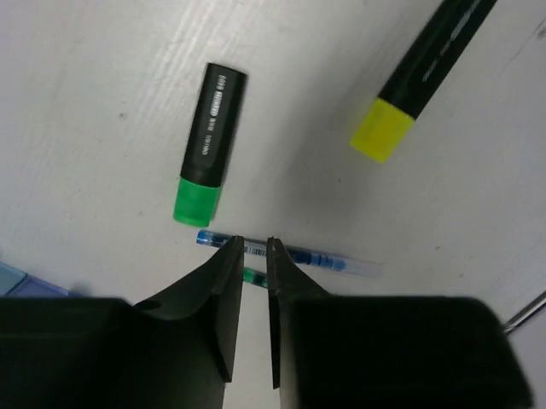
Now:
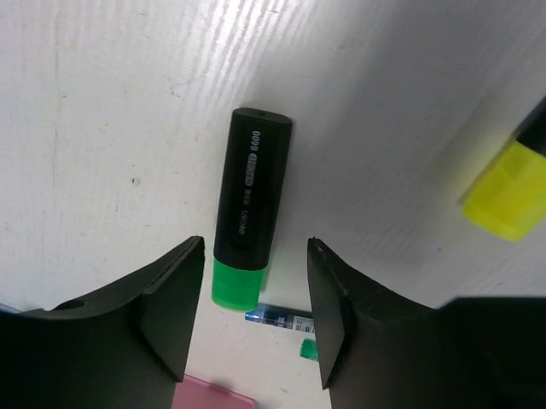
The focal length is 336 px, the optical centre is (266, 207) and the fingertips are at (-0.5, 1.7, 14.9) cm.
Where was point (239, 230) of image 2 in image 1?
[203, 151]
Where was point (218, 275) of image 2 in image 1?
[181, 192]
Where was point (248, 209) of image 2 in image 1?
[211, 134]
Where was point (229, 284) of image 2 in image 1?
[190, 198]
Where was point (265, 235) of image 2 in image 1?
[221, 159]
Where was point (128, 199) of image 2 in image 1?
[113, 132]
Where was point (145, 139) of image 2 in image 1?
[138, 81]
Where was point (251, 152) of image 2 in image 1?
[217, 91]
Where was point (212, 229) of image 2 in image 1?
[181, 155]
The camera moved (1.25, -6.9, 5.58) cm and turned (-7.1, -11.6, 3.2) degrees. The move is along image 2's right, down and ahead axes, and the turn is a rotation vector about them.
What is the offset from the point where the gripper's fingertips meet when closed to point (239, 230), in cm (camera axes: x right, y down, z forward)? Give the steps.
Match in image 1: (203, 151)
Lens distortion: small
Corrected for the turn = (203, 151) rotated by (7.1, 11.6, -3.2) degrees = (267, 110)
Shift in y = 110 - 230 = -120 px
Pixels from centre = 110 - 207 = -97 px
Depth = (focal length · move down - pixels from centre · move ahead) / shift = (336 · (-6.9) - (-97) · 5.58) / (-120) = (-2318.4 - (-541.26)) / (-120) = -1777.14 / (-120) = 14.8 cm
Right of the camera = (x - centre x) · depth / focal length = (239 - 266) · 14.8 / 336 = -1.2 cm
Down from the camera = (y - centre y) · depth / focal length = (230 - 207) · 14.8 / 336 = 1.0 cm
From the fingertips = (right, down, depth) - fingertips = (-1.2, 1.0, 14.8) - (-0.5, 1.7, 14.9) = (-0.7, -0.7, -0.1) cm
If I closed now, would that point be between the fingertips? yes
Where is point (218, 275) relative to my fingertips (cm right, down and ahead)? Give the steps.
Match in image 1: (181, 192)
Lens distortion: small
Corrected for the turn = (181, 192) rotated by (7.1, 11.6, -3.2) degrees = (248, 154)
Shift in y = 154 - 275 = -121 px
Pixels from centre = 154 - 207 = -53 px
Depth = (focal length · move down - pixels from centre · move ahead) / shift = (336 · (-6.9) - (-53) · 5.58) / (-121) = (-2318.4 - (-295.74)) / (-121) = -2022.66 / (-121) = 16.7 cm
Right of the camera = (x - centre x) · depth / focal length = (218 - 266) · 16.7 / 336 = -2.4 cm
Down from the camera = (y - centre y) · depth / focal length = (275 - 207) · 16.7 / 336 = 3.4 cm
From the fingertips = (right, down, depth) - fingertips = (-2.4, 3.4, 16.7) - (-0.5, 1.7, 14.9) = (-1.9, 1.7, 1.8) cm
If I closed now, would that point be between the fingertips? no
